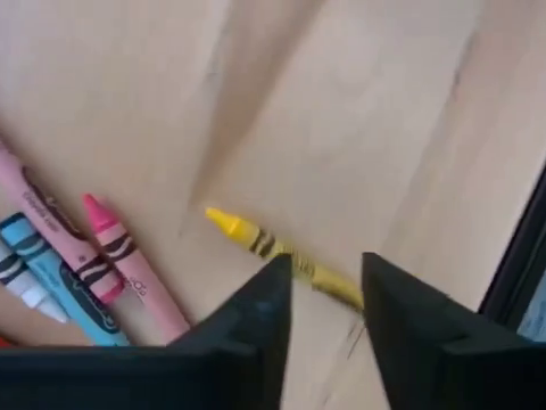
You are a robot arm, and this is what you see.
Question: Moving the blue crayon at [29, 244] horizontally to reach the yellow crayon at [330, 283]: right or left?
Answer: Right

Question: In the image, which vertical direction moves the gripper away from the yellow crayon at [330, 283]?
Answer: Up

